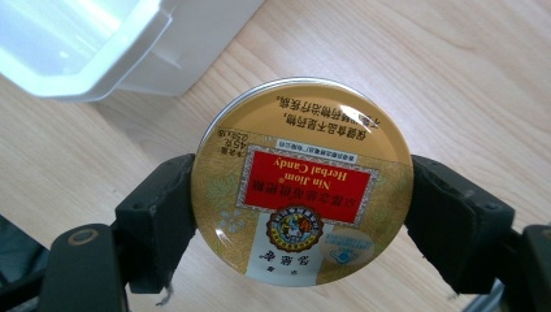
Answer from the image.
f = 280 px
Quick one: depth of the round gold herbal candy tin seen at 302,208?
Around 7.7 cm
i need the depth for the point at 334,74
Around 22.1 cm
Distance from camera to the point at 421,116: does it exceed 50 cm?
No
